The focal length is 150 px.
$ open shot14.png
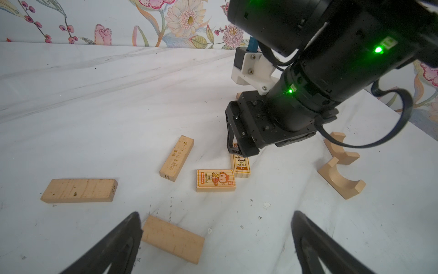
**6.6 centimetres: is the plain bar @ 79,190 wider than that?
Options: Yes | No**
No

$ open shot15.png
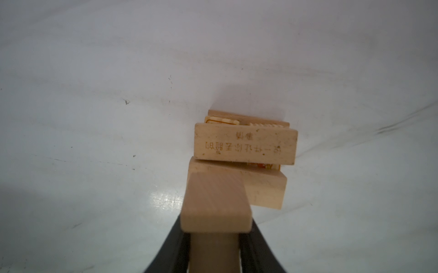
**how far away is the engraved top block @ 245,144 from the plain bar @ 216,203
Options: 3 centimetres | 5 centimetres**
5 centimetres

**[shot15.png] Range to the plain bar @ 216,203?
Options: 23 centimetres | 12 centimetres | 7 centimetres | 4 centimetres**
7 centimetres

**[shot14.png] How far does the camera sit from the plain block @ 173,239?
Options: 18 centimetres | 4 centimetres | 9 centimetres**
18 centimetres

